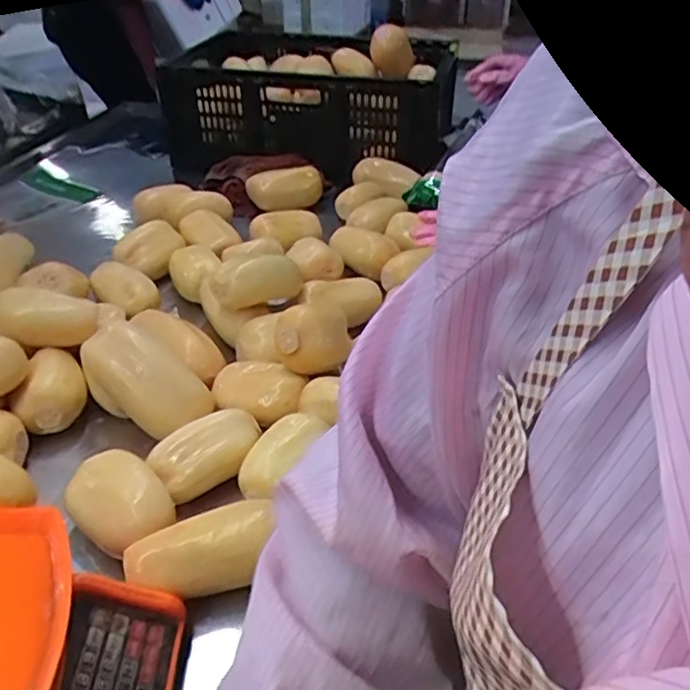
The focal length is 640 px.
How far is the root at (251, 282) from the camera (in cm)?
87.0
